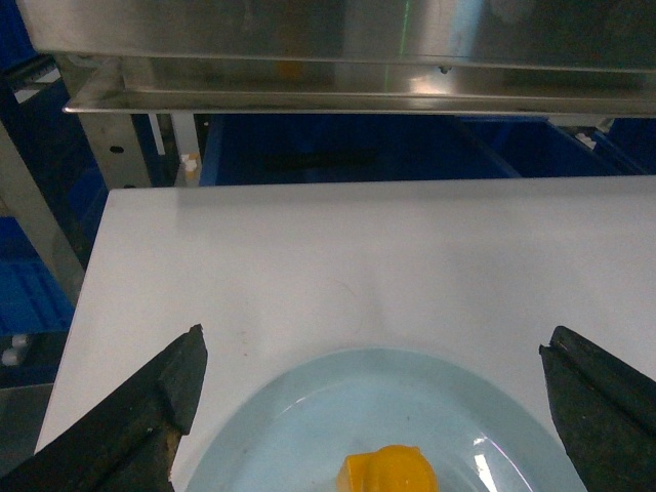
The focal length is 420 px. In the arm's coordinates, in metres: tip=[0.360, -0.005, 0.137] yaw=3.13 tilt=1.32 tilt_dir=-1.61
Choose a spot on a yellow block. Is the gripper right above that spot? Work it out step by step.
Yellow block: pixel (390, 470)
Going straight down, the gripper lands at: (341, 462)
Error right in the image ≈ 0.015 m
Error up in the image ≈ -0.007 m
Image right, in the arm's axes = (cos(yaw), sin(yaw)) = (cos(3.13), sin(3.13)) = (-1.000, 0.012)
Image up, in the arm's axes = (-sin(yaw), cos(yaw)) = (-0.012, -1.000)
Move = error right × image right + error up × image up = 0.015 × (-1.000, 0.012) + (-0.007) × (-0.012, -1.000) = (-0.015, 0.007) m
Target = tip + move = (0.360, -0.005) + (-0.015, 0.007) = (0.345, 0.002) m
Distance to move = √((-0.015)² + 0.007²) = 0.017 m
Lined up (within 0.02 m)? 0.017 < 0.02, so yes
